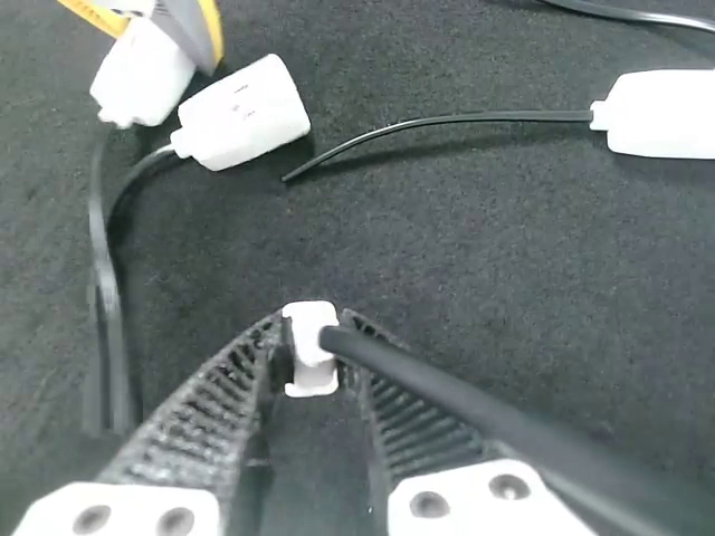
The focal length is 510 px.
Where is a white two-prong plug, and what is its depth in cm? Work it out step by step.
Position in the image: (307, 352)
Edges: (309, 302), (313, 395)
Size in the image = sqrt((313 - 309)**2 + (395 - 302)**2) = 93 px
Real size ~ 2.4 cm
Distance from the camera = focal length * real size / size in the image = 510 * 2.4 / 93 = 13.2 cm
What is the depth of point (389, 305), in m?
0.19
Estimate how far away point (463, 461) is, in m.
0.08
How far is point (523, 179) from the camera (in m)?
0.20
